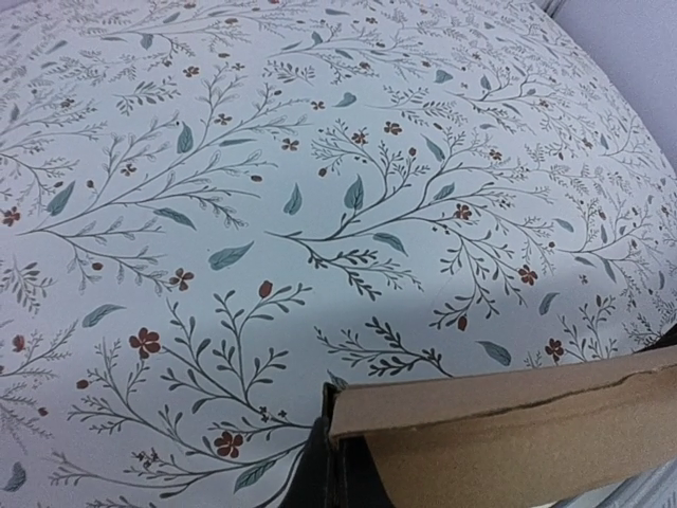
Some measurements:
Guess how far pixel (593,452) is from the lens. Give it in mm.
Pixel (593,452) sits about 98 millimeters away.
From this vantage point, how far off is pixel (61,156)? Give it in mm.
Depth: 236 millimeters.
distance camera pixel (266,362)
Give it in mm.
201 millimeters.
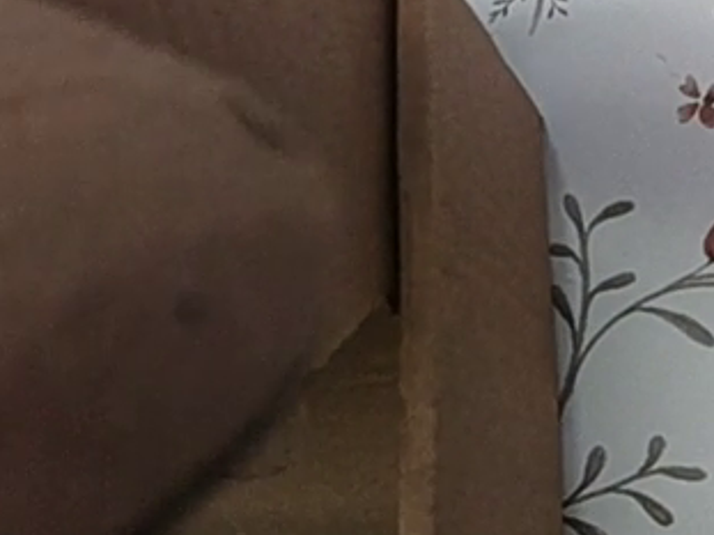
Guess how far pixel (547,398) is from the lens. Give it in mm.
Pixel (547,398) sits about 120 millimeters away.
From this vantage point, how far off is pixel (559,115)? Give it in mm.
Depth: 144 millimeters.
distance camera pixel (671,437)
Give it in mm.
116 millimeters.
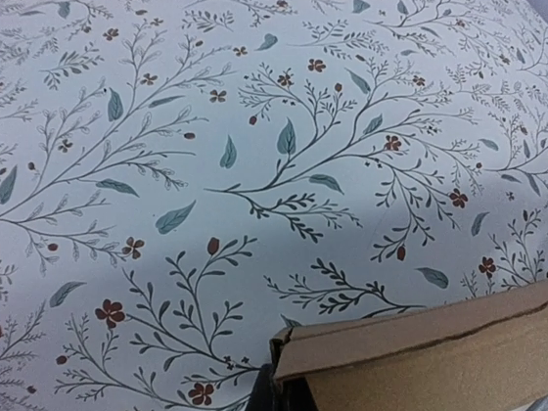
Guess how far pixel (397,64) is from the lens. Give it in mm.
Pixel (397,64) sits about 294 millimeters away.
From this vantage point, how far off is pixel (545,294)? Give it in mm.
Depth: 121 millimeters.
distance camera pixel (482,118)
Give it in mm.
289 millimeters.
